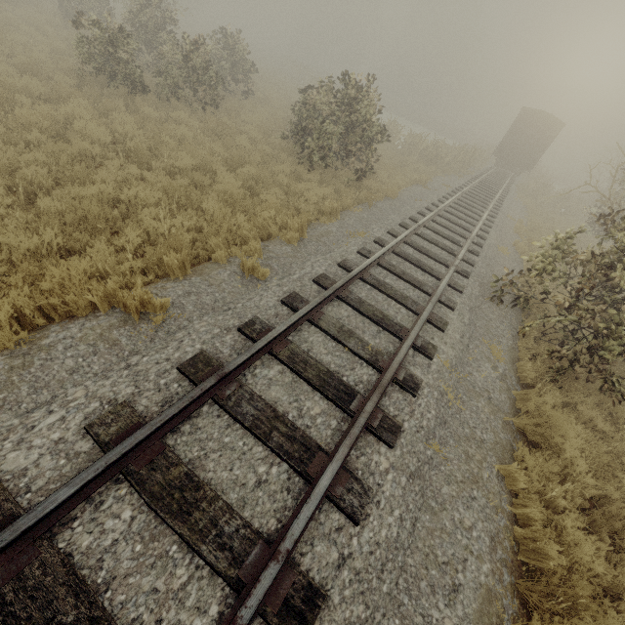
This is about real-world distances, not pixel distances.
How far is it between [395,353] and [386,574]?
2.79 metres

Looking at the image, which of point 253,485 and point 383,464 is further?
point 383,464

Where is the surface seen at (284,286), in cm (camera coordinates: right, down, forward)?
(-48, -45, 544)

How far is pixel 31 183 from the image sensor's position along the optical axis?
6051 millimetres

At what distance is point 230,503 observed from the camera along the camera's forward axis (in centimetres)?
279

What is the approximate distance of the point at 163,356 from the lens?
3.68 meters

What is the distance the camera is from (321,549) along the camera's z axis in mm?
2754

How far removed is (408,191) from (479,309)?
825 cm

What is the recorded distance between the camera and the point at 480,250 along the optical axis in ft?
33.9

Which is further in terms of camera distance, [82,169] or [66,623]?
[82,169]

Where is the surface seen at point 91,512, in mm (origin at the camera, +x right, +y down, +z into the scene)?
(-1734, 1565, 2449)

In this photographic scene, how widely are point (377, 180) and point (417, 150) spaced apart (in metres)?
10.2

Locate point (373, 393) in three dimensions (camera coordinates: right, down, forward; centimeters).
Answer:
(78, 102, 397)

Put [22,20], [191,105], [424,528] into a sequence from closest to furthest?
1. [424,528]
2. [191,105]
3. [22,20]

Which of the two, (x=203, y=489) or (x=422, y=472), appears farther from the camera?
(x=422, y=472)

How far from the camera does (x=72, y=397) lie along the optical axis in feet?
10.1

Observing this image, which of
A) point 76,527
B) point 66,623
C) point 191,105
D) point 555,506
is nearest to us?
point 66,623

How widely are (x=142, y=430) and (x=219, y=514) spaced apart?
0.99 metres

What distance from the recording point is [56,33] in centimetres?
1477

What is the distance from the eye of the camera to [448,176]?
65.3ft

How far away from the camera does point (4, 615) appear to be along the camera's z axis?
192 centimetres

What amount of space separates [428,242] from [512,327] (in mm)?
3313

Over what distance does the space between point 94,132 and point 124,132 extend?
1162 millimetres
